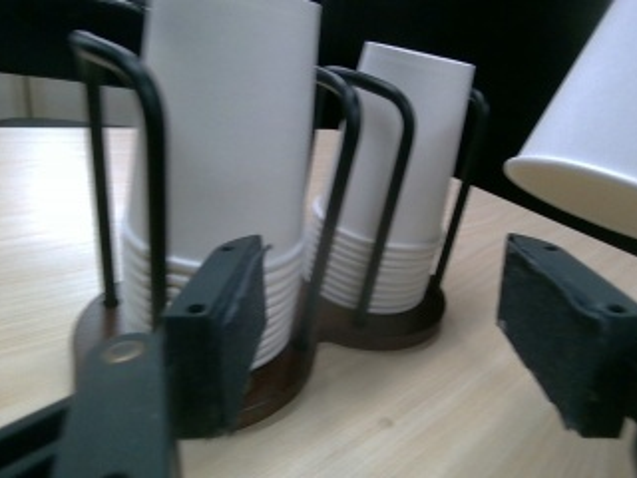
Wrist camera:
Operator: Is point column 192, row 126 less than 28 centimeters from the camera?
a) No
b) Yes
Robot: b) Yes
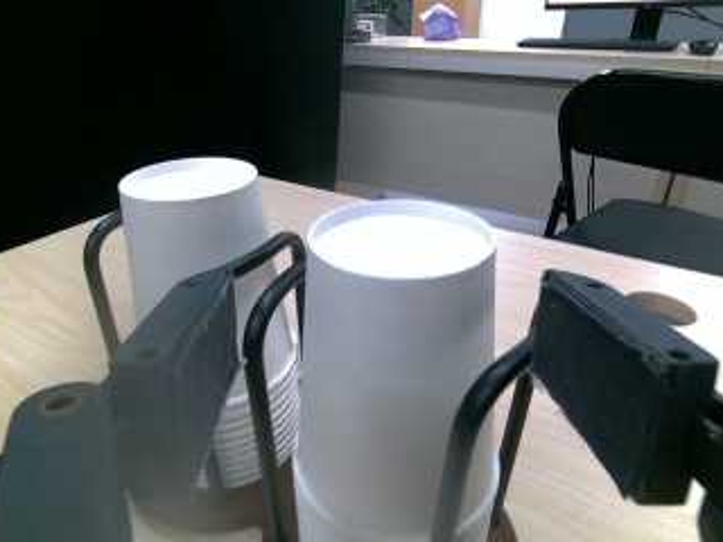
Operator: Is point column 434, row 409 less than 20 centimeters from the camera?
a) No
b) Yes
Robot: b) Yes
